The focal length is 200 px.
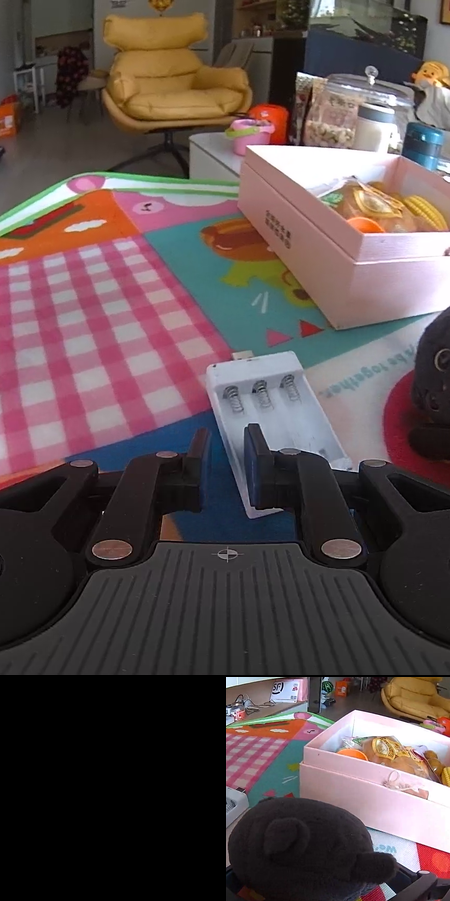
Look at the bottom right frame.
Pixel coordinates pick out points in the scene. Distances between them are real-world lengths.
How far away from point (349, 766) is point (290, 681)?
6.797 ft

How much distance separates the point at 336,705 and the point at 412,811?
3.253 metres

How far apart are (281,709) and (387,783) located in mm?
1767

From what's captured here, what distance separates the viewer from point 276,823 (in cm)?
9.2

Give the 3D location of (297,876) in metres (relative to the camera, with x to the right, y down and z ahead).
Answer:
(-0.019, 0.042, 0.087)

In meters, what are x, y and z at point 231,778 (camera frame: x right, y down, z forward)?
(-0.141, -0.017, 0.238)

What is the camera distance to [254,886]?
87mm

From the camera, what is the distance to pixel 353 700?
3584 mm

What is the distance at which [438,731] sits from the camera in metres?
0.829

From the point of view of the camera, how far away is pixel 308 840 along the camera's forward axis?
3.54 inches

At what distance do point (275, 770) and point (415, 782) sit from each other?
0.615ft

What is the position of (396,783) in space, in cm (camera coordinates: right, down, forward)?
(4.9, -0.5, 16.0)

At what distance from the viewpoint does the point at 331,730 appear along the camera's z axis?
9.11 inches

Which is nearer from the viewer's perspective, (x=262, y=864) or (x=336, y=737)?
(x=262, y=864)

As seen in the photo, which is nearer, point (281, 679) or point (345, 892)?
point (345, 892)

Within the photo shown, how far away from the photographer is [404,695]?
1852 mm

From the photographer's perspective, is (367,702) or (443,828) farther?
(367,702)

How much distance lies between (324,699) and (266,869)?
3.071 meters

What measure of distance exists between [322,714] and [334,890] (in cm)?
264.3

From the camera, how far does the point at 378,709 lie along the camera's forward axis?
10.196ft

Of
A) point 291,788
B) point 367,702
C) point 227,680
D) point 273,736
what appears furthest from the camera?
point 367,702

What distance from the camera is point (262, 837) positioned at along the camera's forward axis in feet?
0.300

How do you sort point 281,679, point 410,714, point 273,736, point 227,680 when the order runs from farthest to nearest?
point 281,679 > point 410,714 > point 227,680 > point 273,736
